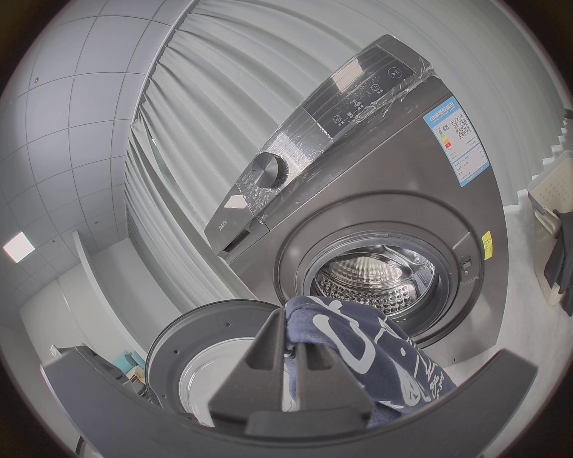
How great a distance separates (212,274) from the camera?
4.324 ft

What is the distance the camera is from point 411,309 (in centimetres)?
31.7

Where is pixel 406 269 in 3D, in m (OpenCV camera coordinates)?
(0.467, 0.159, 0.503)

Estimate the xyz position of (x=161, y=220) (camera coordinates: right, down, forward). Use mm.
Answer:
(-1381, -88, 1423)

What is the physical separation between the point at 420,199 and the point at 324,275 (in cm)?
52.7

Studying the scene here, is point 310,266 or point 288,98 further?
point 288,98

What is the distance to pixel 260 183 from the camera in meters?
0.256

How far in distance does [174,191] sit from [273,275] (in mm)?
1399

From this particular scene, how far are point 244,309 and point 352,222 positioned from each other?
0.291m

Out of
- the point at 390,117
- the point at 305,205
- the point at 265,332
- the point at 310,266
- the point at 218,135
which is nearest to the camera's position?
the point at 265,332

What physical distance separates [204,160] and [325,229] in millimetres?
1119

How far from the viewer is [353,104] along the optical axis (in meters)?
0.162

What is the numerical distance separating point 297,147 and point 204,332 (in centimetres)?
39.4

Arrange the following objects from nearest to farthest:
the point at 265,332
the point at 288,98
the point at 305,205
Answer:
the point at 265,332 → the point at 305,205 → the point at 288,98

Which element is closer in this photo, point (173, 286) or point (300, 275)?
point (300, 275)

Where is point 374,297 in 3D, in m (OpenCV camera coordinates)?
(0.334, 0.266, 0.518)

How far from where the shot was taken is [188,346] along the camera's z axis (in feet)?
0.783

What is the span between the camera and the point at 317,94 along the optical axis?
7.08 inches

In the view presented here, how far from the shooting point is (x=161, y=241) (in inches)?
65.55

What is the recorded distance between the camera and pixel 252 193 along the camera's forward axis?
28.9 centimetres

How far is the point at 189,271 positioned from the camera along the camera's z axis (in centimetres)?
156.2

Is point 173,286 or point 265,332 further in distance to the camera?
point 173,286

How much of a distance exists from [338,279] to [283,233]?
0.461 m
